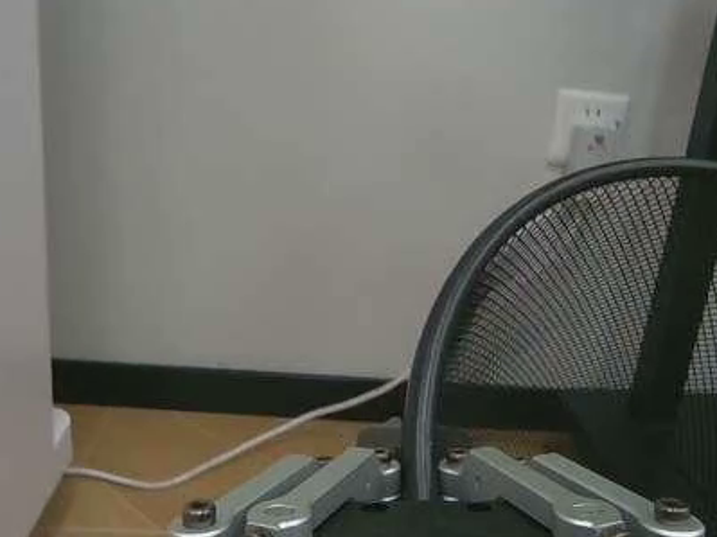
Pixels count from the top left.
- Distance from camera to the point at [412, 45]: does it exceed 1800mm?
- No
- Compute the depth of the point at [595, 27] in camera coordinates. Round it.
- 75cm
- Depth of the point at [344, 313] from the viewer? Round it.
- 83cm
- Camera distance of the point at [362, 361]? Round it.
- 85cm
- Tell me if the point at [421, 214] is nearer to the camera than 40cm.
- No
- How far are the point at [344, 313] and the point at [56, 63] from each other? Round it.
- 41cm
